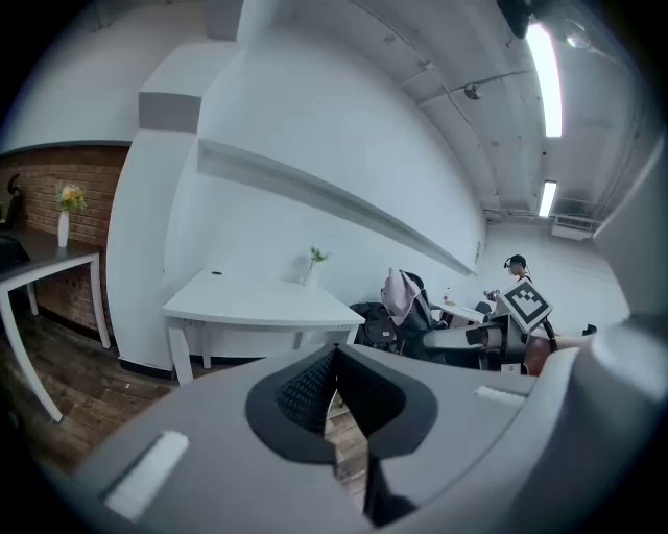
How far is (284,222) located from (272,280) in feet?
1.296

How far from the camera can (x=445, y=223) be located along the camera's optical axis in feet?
5.968

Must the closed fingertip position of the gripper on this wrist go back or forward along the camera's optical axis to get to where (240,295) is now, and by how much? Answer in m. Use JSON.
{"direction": "forward", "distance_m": 0.506}

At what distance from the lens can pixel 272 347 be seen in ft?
3.731

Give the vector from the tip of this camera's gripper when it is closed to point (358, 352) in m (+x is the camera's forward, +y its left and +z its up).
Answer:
(-0.016, -0.008, -0.002)

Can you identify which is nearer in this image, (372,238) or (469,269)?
(372,238)

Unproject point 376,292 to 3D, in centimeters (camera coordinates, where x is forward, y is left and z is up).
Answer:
(155.2, -43.6, -27.1)

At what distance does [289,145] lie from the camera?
0.787 metres

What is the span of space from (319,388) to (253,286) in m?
0.819

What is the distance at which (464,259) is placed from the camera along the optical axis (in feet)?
8.051

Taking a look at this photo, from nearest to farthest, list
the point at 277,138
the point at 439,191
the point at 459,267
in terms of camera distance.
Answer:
the point at 277,138, the point at 439,191, the point at 459,267

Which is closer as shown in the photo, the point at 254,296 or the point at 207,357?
the point at 254,296

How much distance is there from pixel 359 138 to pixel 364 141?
52 mm

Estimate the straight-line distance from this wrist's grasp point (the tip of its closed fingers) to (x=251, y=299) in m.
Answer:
0.618

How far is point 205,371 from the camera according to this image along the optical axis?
0.822 m

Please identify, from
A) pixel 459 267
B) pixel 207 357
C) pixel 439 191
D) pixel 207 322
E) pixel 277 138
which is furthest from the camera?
pixel 459 267

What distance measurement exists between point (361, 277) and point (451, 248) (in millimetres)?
1669

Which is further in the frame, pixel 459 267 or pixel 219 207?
pixel 459 267

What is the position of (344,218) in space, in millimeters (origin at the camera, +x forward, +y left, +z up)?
(1233, -94, 382)

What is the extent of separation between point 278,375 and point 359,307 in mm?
1260

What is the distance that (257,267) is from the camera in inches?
38.47

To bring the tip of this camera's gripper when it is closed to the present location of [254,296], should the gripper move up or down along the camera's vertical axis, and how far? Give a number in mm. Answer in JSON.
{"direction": "down", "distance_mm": 85}

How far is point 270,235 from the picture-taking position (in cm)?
98.5

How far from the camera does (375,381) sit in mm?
68

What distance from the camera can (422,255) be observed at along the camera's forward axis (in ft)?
6.146

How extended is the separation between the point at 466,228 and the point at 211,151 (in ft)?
11.555

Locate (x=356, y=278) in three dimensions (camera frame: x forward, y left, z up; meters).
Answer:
(1.393, -0.208, -0.117)
